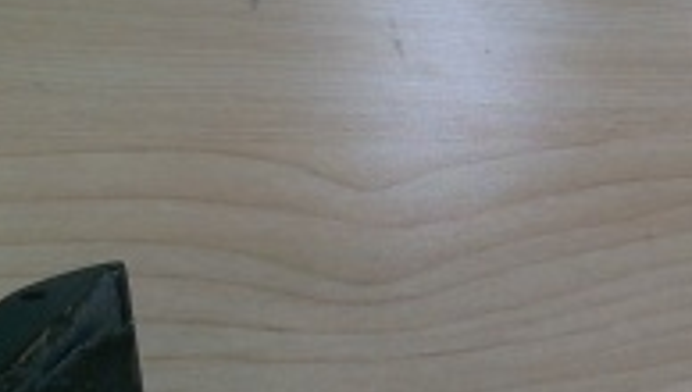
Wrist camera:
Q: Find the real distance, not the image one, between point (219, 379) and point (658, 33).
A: About 157mm, straight-line.
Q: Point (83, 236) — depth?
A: Roughly 148mm from the viewpoint.
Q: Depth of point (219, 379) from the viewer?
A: Looks like 128mm.
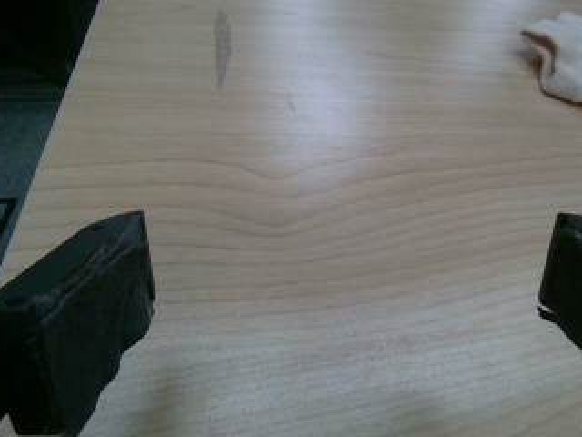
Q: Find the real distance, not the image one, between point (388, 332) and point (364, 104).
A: About 125mm, straight-line.
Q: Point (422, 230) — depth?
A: Roughly 153mm from the viewpoint.
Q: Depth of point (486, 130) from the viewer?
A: Looks like 202mm.
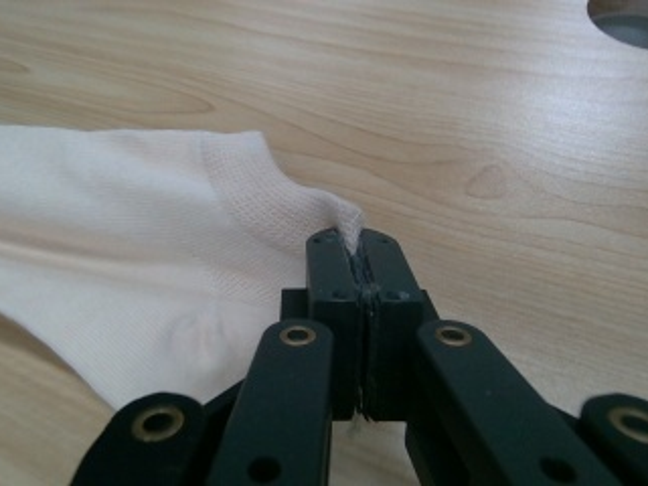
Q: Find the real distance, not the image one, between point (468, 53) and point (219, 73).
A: About 101mm, straight-line.
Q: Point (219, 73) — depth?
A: Roughly 183mm from the viewpoint.
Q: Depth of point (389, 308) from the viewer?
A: Looks like 76mm.
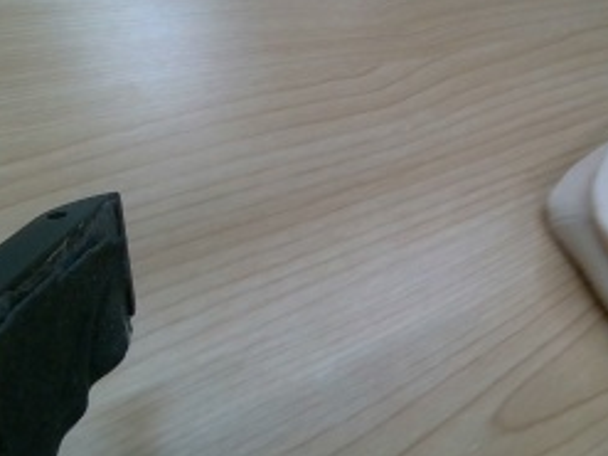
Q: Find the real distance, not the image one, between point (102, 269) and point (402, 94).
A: About 147mm, straight-line.
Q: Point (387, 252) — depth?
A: Roughly 154mm from the viewpoint.
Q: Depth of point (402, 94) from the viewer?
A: Looks like 199mm.
